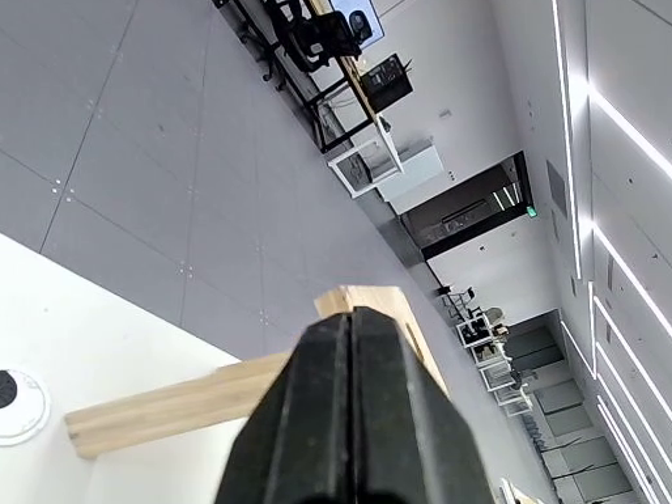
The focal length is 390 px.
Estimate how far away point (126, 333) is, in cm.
41.0
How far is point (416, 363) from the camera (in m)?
0.07
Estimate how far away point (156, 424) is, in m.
0.33
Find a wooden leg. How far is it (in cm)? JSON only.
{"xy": [164, 416], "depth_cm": 32.8}
